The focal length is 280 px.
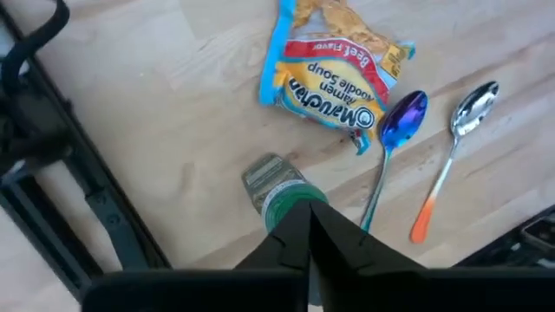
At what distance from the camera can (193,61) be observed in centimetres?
24.9

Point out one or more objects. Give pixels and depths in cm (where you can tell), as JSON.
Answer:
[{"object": "green-lidded jar", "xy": [290, 201]}, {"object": "purple spoon", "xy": [405, 117], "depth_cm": 27.9}, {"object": "orange handle", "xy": [422, 220], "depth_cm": 33.4}]

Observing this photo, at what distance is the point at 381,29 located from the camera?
279 mm

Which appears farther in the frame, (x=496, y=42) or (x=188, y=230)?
(x=496, y=42)

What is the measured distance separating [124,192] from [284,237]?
0.227 metres

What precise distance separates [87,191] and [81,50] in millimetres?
117

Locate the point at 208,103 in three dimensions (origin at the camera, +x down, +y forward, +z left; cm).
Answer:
(-5.1, 25.9, 6.6)

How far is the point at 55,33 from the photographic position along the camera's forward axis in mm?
221

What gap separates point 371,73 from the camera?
23.9 cm

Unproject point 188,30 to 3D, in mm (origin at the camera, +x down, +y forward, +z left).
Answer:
(-112, 244, 80)

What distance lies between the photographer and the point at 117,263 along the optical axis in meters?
0.260

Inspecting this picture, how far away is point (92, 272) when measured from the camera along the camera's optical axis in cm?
24.5

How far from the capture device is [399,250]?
33.6cm

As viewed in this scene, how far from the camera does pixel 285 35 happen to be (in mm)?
245

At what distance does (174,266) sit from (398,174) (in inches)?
10.13

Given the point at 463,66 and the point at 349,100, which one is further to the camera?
the point at 463,66

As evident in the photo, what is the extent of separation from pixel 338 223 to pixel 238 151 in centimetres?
20.1
